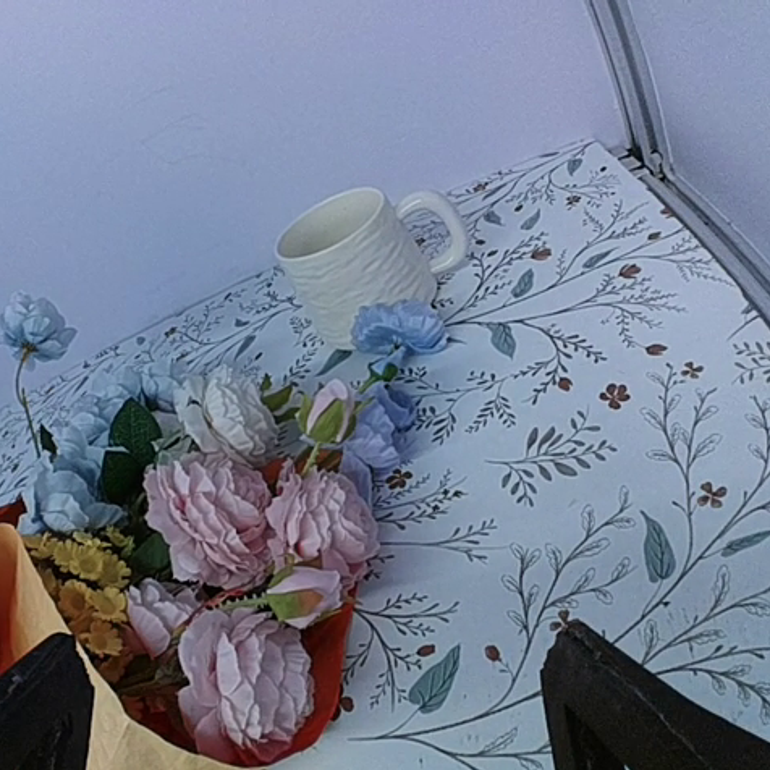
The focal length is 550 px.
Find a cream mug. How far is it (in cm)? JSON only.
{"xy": [348, 254], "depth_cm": 34.8}
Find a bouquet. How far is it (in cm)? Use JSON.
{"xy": [194, 542], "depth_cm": 25.0}
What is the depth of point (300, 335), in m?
0.463
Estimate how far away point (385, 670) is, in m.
0.225
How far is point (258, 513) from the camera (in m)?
0.253
